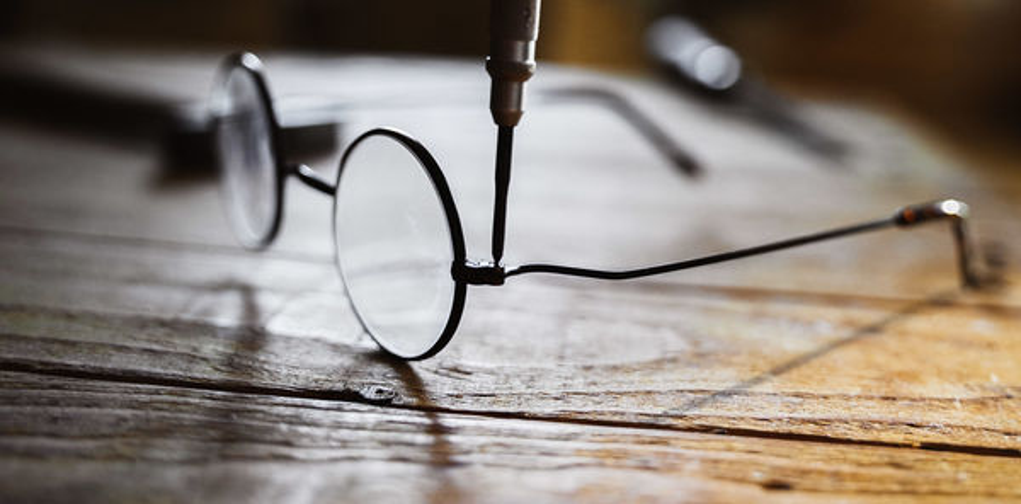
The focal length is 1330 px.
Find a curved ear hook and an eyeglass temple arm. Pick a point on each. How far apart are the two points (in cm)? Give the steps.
Curved ear hook: pixel (957, 229), depth ≈ 28.7 cm
Eyeglass temple arm: pixel (882, 223), depth ≈ 27.3 cm
Gap in the image plane ≈ 2.0 cm
Depth gap = 28.7 − 27.3 = 1.4 cm
Total distance = √(gap in the image plane² + depth gap²) = √(2.0² + 1.4²) = 2.4 cm
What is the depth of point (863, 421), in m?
0.22
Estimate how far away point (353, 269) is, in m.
0.25
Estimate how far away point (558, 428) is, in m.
0.22
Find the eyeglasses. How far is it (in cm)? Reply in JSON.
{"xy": [422, 217], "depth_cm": 23.5}
